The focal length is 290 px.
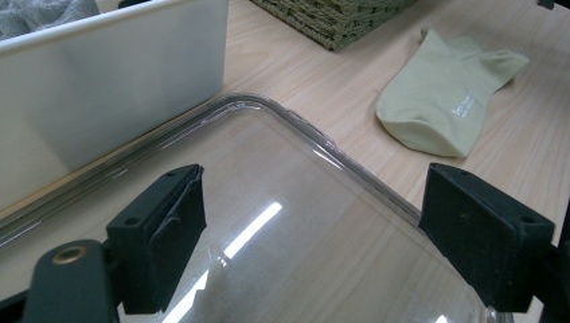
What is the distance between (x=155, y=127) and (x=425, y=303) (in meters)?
0.17

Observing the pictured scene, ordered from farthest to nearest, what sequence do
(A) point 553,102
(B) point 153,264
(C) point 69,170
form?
(A) point 553,102 → (C) point 69,170 → (B) point 153,264

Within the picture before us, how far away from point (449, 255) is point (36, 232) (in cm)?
16.9

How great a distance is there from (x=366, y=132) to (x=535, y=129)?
0.15 m

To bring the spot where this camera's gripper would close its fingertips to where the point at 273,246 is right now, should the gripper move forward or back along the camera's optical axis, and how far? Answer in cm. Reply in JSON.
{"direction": "forward", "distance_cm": 3.3}

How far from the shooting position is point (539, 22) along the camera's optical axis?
361 mm

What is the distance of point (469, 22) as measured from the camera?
33.2 centimetres

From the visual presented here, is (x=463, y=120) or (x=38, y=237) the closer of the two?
(x=38, y=237)

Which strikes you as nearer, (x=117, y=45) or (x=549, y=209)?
(x=117, y=45)

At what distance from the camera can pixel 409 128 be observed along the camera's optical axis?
19.5 cm

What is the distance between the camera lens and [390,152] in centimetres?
19.6

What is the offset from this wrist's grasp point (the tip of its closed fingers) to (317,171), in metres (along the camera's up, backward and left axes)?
(0.000, -0.064, -0.010)

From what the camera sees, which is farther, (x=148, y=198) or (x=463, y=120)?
(x=463, y=120)

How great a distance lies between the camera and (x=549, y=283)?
60mm

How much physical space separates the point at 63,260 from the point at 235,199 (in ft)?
0.33

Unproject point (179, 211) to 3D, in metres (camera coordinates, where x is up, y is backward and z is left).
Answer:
(-0.014, -0.079, 0.028)

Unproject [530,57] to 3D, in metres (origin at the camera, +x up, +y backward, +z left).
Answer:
(0.109, -0.305, -0.260)

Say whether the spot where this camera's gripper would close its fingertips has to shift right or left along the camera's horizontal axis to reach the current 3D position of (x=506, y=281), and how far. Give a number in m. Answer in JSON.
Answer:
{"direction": "right", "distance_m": 0.040}

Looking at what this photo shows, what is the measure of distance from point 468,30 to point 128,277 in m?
0.39

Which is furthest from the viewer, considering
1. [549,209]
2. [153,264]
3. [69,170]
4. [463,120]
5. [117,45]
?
[463,120]

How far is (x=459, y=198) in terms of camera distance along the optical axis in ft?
0.26

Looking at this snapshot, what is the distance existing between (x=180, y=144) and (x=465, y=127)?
0.21 m

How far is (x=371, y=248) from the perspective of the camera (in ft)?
0.50

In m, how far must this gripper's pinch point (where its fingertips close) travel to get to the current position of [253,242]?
0.05

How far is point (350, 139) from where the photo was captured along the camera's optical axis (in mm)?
197

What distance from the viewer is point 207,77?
17.7 centimetres

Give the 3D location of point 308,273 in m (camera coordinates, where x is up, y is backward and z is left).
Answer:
(-0.055, -0.140, -0.012)
